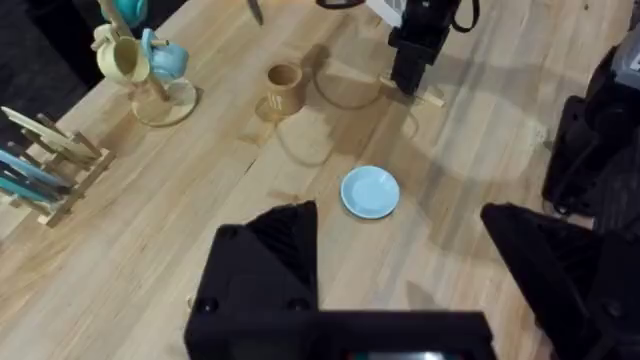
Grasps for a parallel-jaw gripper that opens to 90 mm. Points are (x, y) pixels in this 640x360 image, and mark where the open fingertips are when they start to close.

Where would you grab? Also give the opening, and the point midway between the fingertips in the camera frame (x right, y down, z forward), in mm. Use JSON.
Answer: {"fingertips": [[259, 92], [310, 86]], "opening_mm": 78, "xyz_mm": [-49, -145, 560]}

